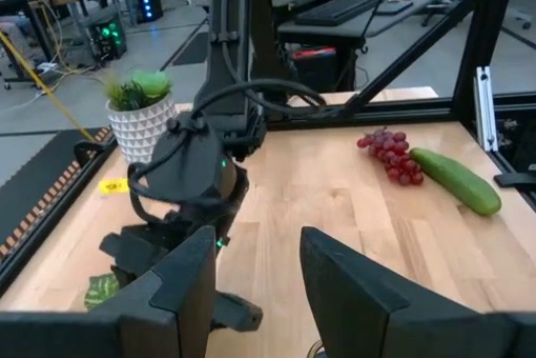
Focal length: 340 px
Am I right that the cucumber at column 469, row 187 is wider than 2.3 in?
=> no
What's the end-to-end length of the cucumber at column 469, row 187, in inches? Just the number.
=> 6.0
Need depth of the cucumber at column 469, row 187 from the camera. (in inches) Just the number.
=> 18.6
